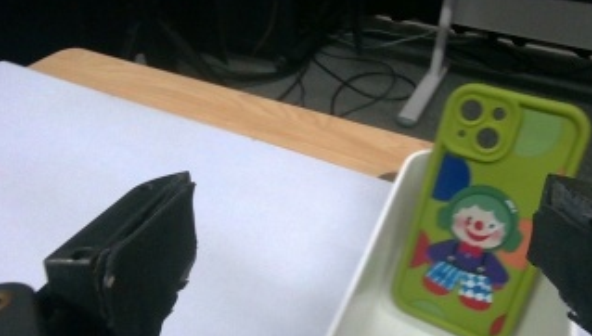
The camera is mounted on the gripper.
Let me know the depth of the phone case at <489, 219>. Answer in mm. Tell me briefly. The camera is 228 mm from the phone case at <489, 219>.
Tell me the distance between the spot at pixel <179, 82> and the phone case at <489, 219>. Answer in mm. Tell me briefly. I get 439 mm.
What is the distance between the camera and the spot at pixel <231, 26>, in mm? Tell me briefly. Around 1630 mm.
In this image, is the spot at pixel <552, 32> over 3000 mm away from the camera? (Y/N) N.
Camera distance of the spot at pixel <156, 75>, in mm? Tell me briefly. Close to 562 mm.
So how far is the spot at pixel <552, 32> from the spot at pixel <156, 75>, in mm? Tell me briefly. roughly 1397 mm
